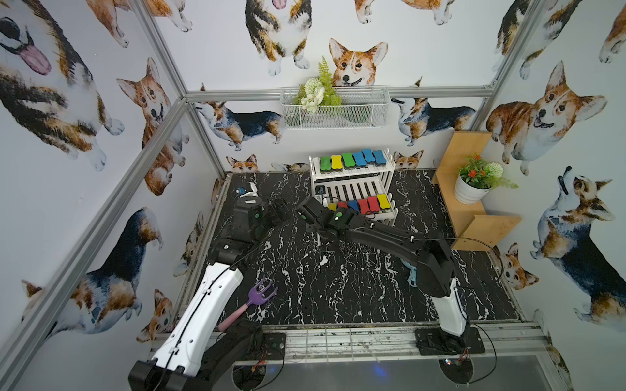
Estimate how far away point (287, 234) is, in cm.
101.4
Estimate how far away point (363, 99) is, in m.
0.947
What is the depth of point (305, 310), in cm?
82.4
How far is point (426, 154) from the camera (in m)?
1.226
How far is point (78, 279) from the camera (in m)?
0.495
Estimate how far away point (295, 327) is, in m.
0.800
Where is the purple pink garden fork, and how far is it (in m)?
(256, 296), 0.852 m
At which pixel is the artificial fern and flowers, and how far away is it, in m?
(315, 93), 0.807 m
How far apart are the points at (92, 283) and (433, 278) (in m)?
0.763
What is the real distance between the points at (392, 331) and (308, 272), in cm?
34.1
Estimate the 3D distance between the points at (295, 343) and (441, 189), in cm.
83.4
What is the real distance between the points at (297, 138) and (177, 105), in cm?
48.2
